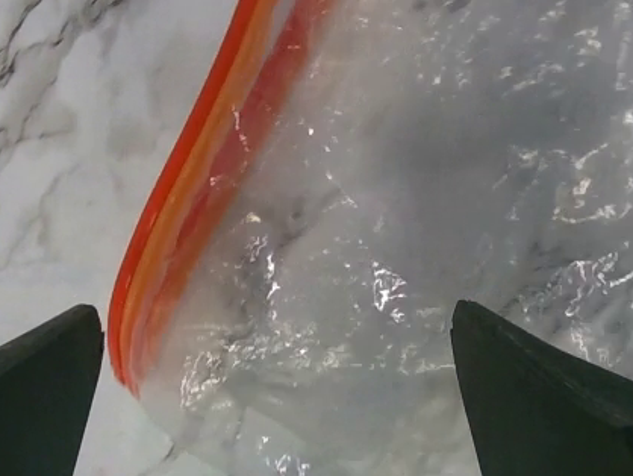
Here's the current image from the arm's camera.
Q: In this picture, how far from the camera is the zip-top bag at pixel (492, 131)?
A: about 6.5 inches
Q: What is the depth value of pixel (150, 25)?
A: about 6.7 inches
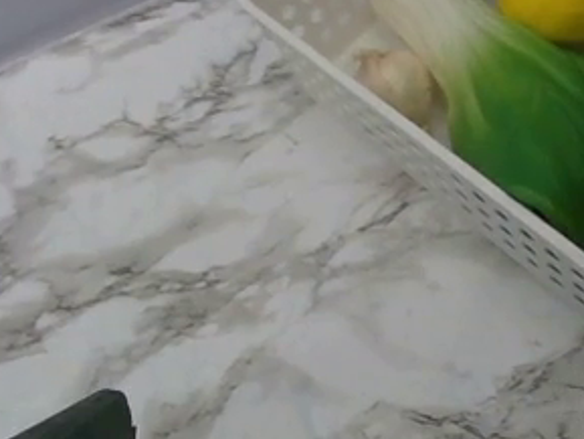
Q: In this picture, how far from the camera is pixel (336, 310)?
A: about 16.5 inches
Q: What is the depth value of pixel (490, 425)?
A: about 14.2 inches
